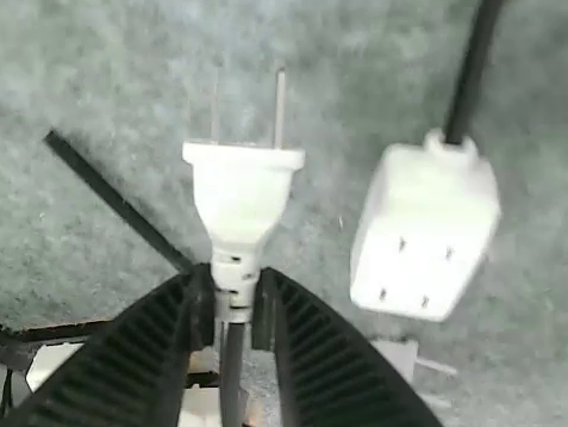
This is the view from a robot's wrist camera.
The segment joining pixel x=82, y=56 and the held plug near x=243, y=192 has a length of 61 mm.
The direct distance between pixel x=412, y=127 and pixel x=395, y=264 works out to 38 mm.
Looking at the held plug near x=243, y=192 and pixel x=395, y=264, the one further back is pixel x=395, y=264.
